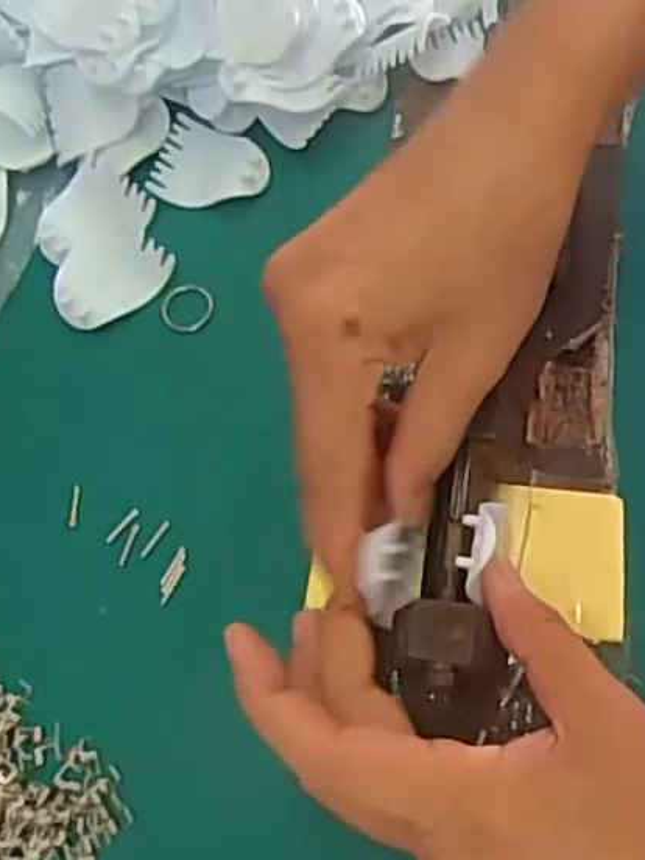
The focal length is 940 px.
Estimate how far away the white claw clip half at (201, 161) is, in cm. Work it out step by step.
Endpoints: (160, 152), (263, 190)
Actual size ≈ 4.7 cm
Size in the image = sqrt((263 - 160)^2 + (190 - 152)^2) = 110 px
Distance from the camera = focal length * actual size / size in the image = 940 * 4.7 / 110 = 40.2 cm
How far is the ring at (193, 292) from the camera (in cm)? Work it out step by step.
Endpoints: (159, 309), (214, 309)
Actual size ≈ 2.3 cm
Size in the image = 214 - 159 = 55 px
Distance from the camera = focal length * actual size / size in the image = 940 * 2.3 / 55 = 39.3 cm
